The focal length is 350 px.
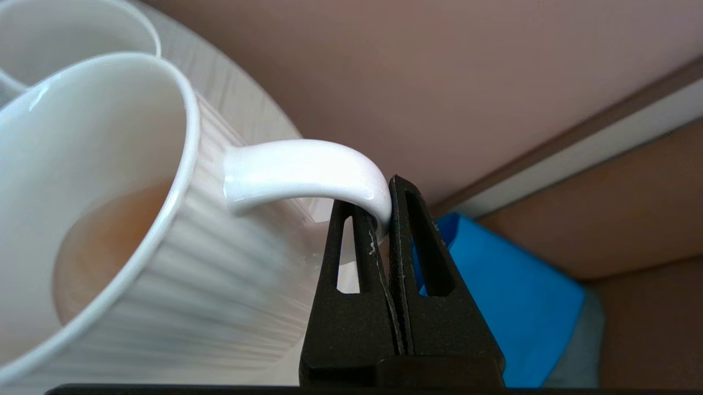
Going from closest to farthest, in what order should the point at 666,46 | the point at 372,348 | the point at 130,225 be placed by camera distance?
the point at 372,348 → the point at 130,225 → the point at 666,46

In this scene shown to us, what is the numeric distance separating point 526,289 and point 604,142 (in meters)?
0.250

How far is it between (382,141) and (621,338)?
0.477 meters

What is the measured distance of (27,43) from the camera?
18.6 cm

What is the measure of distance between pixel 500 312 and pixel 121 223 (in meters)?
0.512

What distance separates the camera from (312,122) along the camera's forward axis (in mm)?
478

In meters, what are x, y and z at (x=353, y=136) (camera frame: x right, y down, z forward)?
(0.001, -0.086, 0.489)

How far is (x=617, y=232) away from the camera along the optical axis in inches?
17.43

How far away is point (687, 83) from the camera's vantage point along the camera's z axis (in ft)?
1.055

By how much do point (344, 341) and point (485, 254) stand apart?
48.0 cm

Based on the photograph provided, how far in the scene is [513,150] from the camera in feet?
1.499

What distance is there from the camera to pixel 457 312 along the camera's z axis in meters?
0.078

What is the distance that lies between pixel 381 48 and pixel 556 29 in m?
0.157

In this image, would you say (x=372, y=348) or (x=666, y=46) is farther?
(x=666, y=46)

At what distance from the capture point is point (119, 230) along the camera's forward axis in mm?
140

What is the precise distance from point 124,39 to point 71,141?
11.5cm

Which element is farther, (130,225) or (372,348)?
(130,225)

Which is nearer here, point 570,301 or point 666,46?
point 666,46

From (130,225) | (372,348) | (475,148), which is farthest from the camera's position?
(475,148)

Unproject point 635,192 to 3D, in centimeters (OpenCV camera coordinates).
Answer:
(31.3, -0.6, 38.9)

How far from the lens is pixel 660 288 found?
0.508 metres

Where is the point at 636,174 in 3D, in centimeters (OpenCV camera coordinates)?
(30.9, -2.6, 38.2)

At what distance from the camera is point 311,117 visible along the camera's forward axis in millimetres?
468
